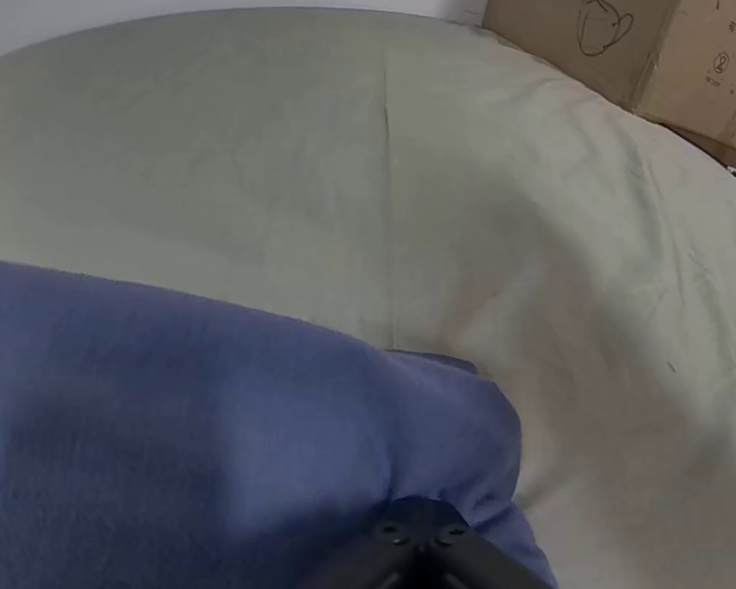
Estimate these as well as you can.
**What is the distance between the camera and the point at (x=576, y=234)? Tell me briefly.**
It's about 23.2 centimetres away.

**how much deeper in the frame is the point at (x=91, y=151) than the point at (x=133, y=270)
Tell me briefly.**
Estimated 8.0 centimetres.

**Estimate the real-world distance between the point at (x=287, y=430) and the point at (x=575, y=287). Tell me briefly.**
~15.9 centimetres

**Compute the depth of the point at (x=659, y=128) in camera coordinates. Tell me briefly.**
About 49.9 centimetres.

